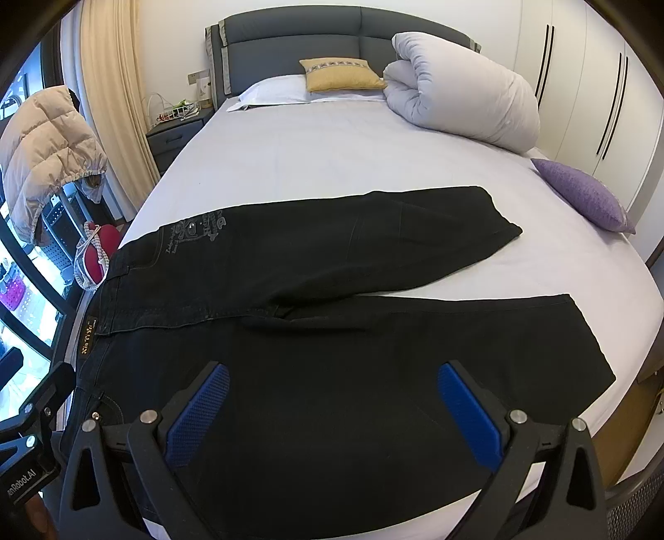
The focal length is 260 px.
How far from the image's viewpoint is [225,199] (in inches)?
17.89

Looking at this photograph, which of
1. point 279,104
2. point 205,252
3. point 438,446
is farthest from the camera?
point 279,104

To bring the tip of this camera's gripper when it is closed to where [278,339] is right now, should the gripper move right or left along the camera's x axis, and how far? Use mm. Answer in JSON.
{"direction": "left", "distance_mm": 56}

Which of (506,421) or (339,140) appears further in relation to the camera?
(339,140)

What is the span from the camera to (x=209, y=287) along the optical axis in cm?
28.6

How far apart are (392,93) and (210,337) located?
1282mm

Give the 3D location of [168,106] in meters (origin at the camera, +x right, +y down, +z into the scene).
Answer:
(-1.216, -1.336, 1.229)

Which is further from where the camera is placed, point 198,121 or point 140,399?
point 198,121

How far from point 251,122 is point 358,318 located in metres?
0.932

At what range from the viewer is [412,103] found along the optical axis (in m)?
0.762

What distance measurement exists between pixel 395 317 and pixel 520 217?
1.432 ft

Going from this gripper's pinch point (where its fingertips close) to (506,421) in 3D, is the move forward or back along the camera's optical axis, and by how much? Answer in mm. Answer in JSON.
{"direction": "back", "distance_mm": 67}

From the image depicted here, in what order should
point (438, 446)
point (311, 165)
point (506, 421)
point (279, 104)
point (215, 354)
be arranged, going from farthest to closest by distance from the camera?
point (279, 104) > point (311, 165) > point (215, 354) > point (438, 446) > point (506, 421)

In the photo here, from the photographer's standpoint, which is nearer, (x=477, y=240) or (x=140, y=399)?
(x=140, y=399)

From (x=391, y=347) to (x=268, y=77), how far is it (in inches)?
70.23

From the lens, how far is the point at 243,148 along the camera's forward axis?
627 mm

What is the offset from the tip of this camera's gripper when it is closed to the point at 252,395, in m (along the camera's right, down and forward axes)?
(-0.076, 0.064, 0.084)

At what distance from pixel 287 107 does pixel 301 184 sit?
2.634 ft

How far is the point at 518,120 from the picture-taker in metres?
0.659

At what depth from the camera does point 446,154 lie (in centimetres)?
62.0

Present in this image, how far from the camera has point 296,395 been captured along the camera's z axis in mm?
216

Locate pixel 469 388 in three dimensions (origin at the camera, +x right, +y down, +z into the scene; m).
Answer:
(0.053, 0.039, 0.082)

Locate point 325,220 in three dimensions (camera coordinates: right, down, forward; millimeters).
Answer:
(-12, -102, 381)

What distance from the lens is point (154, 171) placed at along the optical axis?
127.9 centimetres

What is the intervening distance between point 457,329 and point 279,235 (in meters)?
0.265

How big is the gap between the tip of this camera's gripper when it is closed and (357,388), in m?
0.112

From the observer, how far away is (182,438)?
0.208ft
